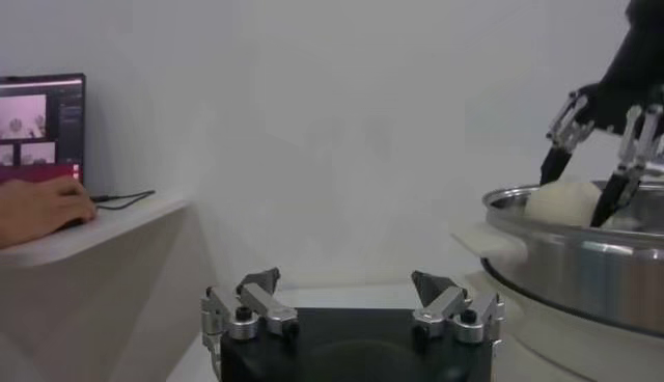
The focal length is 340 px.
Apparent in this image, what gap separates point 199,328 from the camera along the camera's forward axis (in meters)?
0.74

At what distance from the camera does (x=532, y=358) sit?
0.33m

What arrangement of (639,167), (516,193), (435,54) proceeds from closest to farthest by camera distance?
(639,167) → (516,193) → (435,54)

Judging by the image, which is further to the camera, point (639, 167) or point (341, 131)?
point (341, 131)

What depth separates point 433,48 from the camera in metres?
0.64

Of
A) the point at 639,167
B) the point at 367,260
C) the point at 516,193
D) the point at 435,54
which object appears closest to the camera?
the point at 639,167

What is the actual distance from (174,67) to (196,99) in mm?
72

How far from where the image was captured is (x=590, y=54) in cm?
63.4

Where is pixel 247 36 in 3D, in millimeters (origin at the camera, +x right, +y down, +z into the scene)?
(-164, -295, 646)

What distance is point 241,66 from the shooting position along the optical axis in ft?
2.15

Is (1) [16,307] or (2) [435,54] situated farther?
(1) [16,307]

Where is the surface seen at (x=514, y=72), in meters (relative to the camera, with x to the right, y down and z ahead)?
(0.341, -0.227, 0.641)

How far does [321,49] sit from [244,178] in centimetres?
29.0

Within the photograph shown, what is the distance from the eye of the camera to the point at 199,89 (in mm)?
662

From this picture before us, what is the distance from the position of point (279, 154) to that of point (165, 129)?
233mm

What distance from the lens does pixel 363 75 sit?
648mm

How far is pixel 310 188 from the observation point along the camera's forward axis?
68.2 cm

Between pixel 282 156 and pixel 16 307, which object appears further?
pixel 16 307

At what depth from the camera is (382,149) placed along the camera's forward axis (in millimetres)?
667

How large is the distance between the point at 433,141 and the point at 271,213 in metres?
0.35

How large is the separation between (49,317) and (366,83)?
33.22 inches

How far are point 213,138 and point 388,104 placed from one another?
350mm

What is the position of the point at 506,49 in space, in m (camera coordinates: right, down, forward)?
(0.325, -0.268, 0.636)
